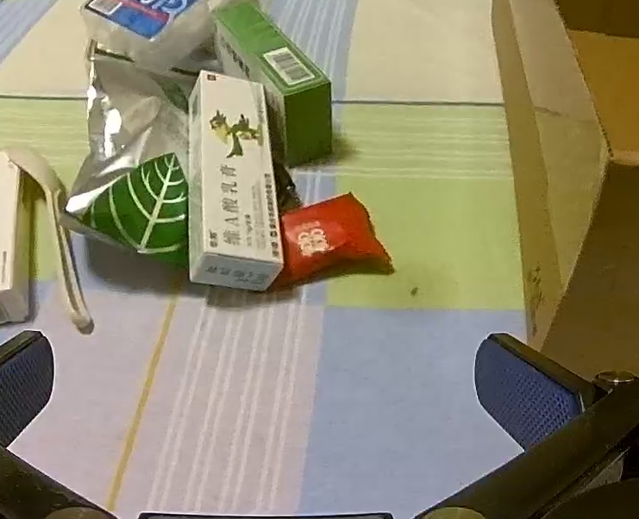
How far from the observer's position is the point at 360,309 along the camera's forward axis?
1.027ft

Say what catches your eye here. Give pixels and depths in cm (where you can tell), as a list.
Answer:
- white spoon (65, 243)
- red sachet (332, 245): 31.7 cm
- silver foil leaf pouch (129, 157): 31.9 cm
- blue-labelled white case (147, 15): 39.1 cm
- checked cloth (233, 415): 27.5 cm
- white ointment box (233, 183): 31.4 cm

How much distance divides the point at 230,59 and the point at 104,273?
16.8 cm

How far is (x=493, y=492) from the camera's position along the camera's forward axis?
0.068 m

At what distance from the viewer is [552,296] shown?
0.250 meters

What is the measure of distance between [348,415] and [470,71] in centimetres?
28.3

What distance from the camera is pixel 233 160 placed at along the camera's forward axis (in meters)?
0.322

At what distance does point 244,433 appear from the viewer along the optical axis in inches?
10.60

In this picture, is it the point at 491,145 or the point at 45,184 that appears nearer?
the point at 45,184

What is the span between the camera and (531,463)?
0.073 m

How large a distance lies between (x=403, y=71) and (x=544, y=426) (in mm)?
381

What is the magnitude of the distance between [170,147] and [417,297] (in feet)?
0.490

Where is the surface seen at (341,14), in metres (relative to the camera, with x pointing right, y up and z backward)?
(0.021, 0.201, -0.508)

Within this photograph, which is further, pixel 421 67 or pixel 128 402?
pixel 421 67

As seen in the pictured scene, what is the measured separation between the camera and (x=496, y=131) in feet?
1.319

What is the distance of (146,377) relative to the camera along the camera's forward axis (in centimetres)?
28.7

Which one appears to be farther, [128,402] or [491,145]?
[491,145]

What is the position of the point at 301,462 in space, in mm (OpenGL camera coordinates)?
(-6, -85, -260)
